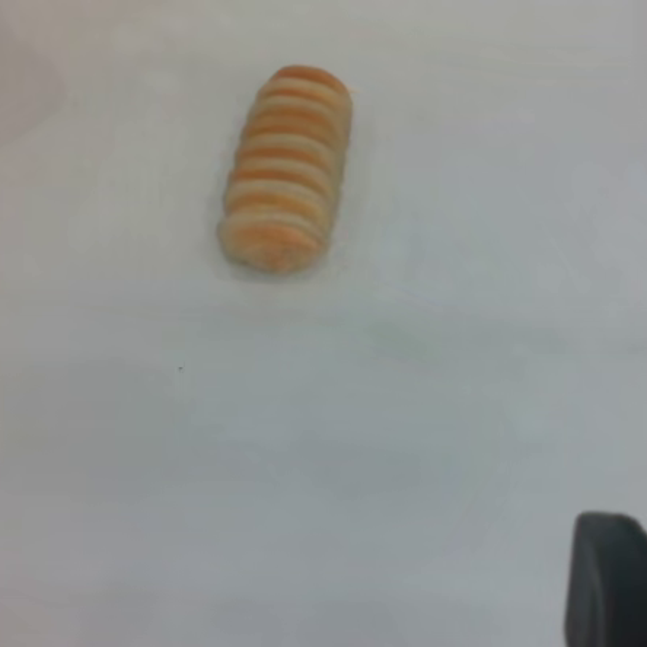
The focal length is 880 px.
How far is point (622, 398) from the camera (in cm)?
48.3
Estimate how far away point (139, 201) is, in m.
0.53
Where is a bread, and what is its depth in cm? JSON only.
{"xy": [284, 181], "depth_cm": 48.7}
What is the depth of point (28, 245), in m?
0.50
